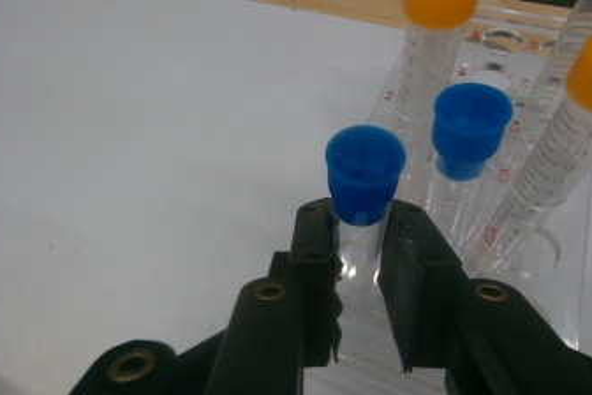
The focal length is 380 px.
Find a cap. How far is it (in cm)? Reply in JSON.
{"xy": [365, 156], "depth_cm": 7.0}
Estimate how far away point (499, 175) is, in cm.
13.6
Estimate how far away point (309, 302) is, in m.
0.076
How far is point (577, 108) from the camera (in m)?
0.091
